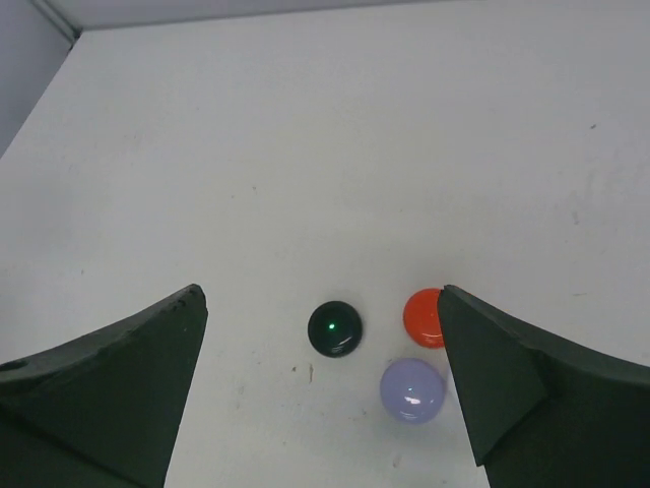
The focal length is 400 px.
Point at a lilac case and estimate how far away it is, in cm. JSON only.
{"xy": [412, 390], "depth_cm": 29.8}
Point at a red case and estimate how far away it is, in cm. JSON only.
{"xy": [425, 317], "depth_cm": 31.8}
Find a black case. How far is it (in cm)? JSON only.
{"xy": [335, 328], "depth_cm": 32.9}
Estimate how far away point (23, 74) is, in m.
0.718
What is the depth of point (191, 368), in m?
0.133
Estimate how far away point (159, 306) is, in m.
0.118
